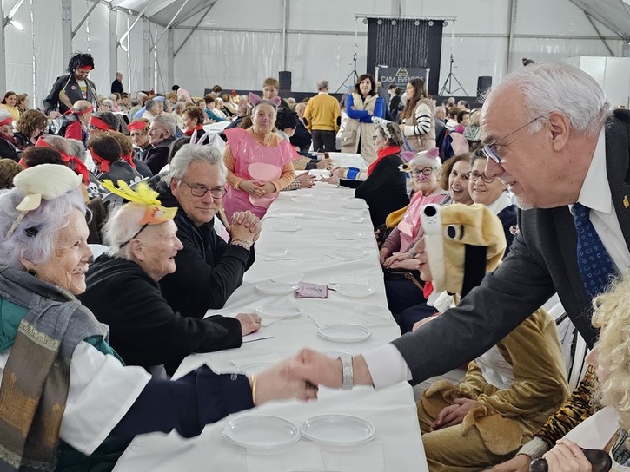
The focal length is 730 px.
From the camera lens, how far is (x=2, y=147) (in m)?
5.91

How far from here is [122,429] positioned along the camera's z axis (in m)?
1.58

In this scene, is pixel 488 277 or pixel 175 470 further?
pixel 488 277

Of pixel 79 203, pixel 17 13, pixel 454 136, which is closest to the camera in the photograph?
pixel 79 203

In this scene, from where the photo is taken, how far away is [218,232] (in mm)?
3807

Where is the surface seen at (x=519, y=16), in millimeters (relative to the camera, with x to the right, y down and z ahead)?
(6192, -6680, 22229)

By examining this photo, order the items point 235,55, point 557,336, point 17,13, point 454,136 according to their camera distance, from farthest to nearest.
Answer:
1. point 235,55
2. point 17,13
3. point 454,136
4. point 557,336

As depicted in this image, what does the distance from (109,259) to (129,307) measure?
0.22 meters

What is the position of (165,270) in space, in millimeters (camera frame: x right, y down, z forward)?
(-490, 112, 2411)

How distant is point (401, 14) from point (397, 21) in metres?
1.63

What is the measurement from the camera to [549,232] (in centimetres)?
176

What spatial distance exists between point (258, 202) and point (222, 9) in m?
18.8

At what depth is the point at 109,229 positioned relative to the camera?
2390 mm

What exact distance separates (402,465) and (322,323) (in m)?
1.02

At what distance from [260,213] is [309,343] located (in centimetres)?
301

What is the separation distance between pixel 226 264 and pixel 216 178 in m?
0.45

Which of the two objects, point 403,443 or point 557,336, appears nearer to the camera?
point 403,443

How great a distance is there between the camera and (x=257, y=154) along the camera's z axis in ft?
17.6

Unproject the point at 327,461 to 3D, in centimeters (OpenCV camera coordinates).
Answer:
(3, 48, 156)

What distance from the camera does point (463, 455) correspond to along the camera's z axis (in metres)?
2.29

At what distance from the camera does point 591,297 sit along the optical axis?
1705 millimetres

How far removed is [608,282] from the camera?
166 centimetres

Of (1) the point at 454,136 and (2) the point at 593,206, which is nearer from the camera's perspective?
(2) the point at 593,206
